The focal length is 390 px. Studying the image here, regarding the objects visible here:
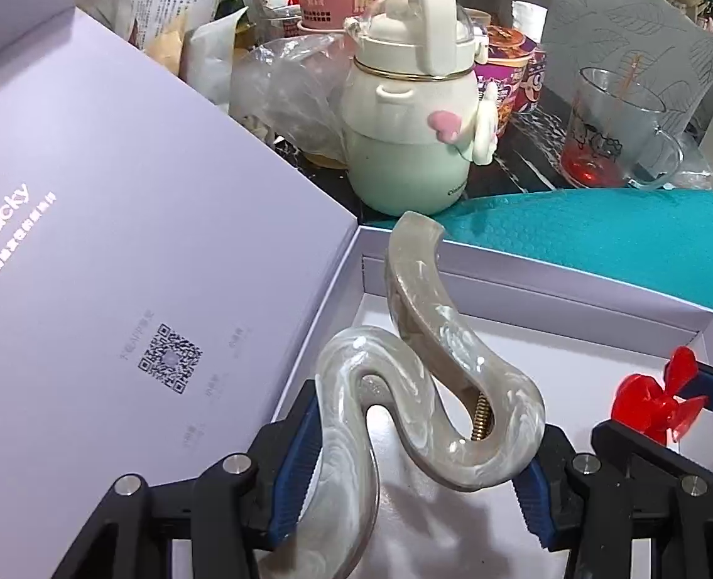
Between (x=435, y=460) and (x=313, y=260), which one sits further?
(x=313, y=260)

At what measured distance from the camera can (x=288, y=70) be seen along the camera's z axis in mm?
209

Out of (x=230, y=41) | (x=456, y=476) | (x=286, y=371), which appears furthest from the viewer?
(x=230, y=41)

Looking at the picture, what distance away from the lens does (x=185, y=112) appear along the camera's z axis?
0.515ft

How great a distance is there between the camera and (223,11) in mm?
319

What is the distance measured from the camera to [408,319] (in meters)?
0.110

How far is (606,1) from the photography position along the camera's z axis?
19.45 inches

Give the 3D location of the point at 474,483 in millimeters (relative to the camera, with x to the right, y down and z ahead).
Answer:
(27, 46, 79)

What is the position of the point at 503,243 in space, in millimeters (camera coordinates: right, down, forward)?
(101, -32, 252)

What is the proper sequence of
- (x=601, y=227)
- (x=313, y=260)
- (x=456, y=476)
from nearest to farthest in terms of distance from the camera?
(x=456, y=476) < (x=313, y=260) < (x=601, y=227)

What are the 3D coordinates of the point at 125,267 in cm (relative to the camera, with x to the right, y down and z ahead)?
(-8.5, -0.8, 12.4)

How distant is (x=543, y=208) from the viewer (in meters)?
0.270

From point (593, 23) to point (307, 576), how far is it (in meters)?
0.901

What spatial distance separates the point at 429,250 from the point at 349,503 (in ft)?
0.258

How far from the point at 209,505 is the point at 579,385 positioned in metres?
0.203

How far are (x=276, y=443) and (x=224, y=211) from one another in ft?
0.339

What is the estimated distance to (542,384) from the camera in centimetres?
19.6

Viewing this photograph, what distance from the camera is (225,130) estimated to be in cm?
16.8

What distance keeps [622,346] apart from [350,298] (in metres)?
0.174

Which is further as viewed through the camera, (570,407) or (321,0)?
(321,0)

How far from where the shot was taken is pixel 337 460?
85 millimetres

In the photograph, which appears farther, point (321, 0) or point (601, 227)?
point (601, 227)

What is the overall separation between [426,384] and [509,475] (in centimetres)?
3.2
